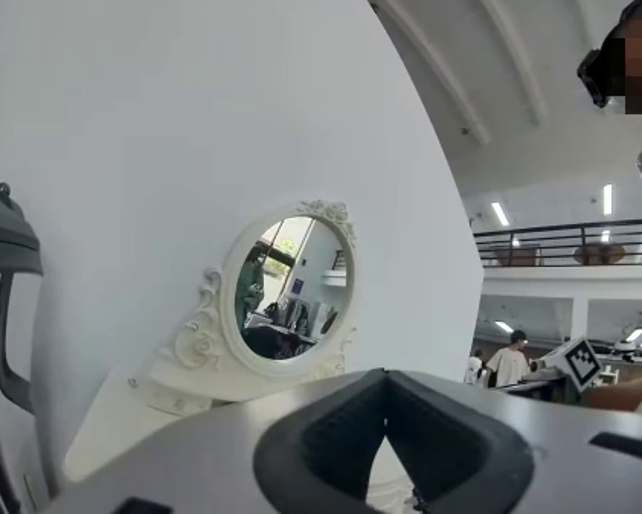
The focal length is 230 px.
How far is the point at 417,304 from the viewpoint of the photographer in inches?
48.94

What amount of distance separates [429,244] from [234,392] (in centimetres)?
127.4

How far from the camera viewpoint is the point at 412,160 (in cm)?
129.3

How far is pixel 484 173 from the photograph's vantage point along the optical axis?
166.83 inches

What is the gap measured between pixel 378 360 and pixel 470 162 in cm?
535.8

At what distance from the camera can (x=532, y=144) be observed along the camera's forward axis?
10.815 feet

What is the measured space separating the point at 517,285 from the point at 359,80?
12.062ft

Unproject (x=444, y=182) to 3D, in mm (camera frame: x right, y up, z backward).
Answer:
(899, 575, -1502)

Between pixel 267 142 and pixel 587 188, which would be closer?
pixel 267 142

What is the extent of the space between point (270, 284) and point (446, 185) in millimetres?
1443

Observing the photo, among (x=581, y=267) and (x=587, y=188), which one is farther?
(x=587, y=188)

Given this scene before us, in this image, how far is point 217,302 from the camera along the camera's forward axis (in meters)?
0.727

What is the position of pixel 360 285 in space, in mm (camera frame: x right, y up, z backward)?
(175, -131, -1019)

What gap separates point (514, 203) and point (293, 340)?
19.109 feet

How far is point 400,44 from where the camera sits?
141.33 inches

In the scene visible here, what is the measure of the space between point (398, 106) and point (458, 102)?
417.8 centimetres

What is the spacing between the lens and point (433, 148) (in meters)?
1.453

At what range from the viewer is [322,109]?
0.960 metres

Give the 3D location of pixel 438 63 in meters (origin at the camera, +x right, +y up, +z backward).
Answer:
(2.149, 4.064, -3.475)

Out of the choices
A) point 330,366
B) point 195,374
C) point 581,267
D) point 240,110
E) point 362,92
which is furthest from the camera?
point 581,267

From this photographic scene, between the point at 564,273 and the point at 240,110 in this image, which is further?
the point at 564,273

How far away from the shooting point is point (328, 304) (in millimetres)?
975

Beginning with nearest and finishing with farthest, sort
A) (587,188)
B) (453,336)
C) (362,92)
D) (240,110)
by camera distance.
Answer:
(240,110) → (362,92) → (453,336) → (587,188)
